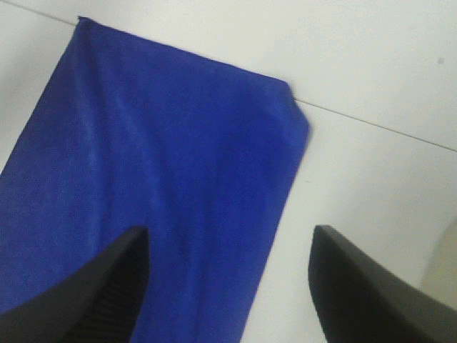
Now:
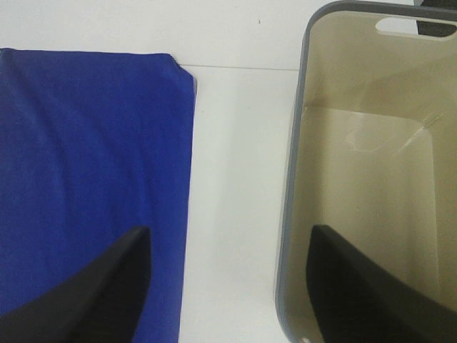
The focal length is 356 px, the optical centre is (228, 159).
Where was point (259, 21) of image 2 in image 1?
[439, 63]
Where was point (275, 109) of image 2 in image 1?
[421, 213]
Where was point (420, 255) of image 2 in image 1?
out of view
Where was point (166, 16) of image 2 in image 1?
[298, 22]
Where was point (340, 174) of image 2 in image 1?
out of view
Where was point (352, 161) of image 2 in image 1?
out of view
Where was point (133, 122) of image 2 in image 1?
[209, 168]
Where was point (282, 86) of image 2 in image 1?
[445, 178]
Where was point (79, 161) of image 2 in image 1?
[128, 201]
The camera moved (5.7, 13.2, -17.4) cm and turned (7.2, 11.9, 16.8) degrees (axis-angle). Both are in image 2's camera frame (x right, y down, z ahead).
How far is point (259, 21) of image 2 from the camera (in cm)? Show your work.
In image 1: (439, 63)
Lens distortion: small
Corrected for the turn = (439, 63) rotated by (-7.2, -11.9, -16.8) degrees = (320, 75)
Parallax in x = 320 - 259 = 61 px
Pixels from centre = 320 - 228 = 92 px
Depth = (focal length * move right - pixels from centre * move ahead) / parallax = (356 * 5.7 - 92 * (-17.4)) / 61 = (2029.2 - (-1600.8)) / 61 = 3630 / 61 = 59.5 cm
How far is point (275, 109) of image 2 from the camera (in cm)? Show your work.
In image 1: (421, 213)
Lens distortion: small
Corrected for the turn = (421, 213) rotated by (-7.2, -11.9, -16.8) degrees = (350, 208)
Parallax in y = 208 - 109 = 99 px
Pixels from centre = 208 - 159 = 49 px
Depth = (focal length * move down - pixels from centre * move ahead) / parallax = (356 * 13.2 - 49 * (-17.4)) / 99 = (4699.2 - (-852.6)) / 99 = 5551.8 / 99 = 56.1 cm
